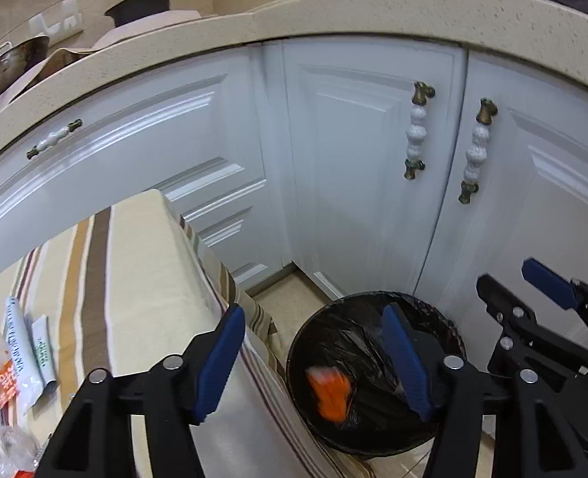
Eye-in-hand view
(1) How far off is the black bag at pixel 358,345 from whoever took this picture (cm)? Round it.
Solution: 43 centimeters
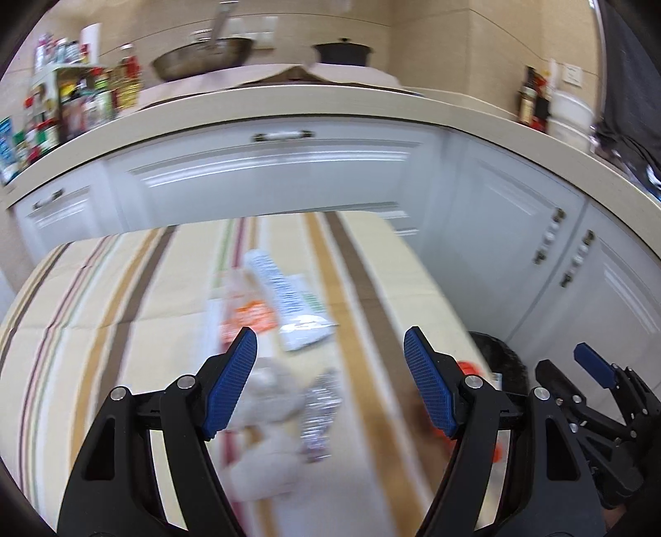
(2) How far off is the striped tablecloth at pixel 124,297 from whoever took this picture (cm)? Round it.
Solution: 25 centimeters
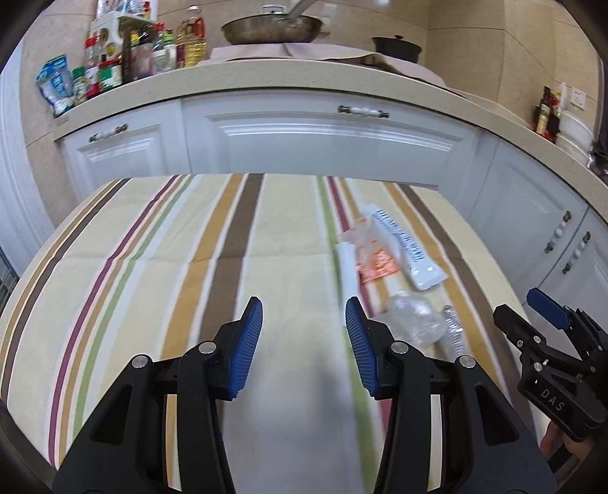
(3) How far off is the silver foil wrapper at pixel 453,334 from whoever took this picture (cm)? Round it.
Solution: 17 centimeters
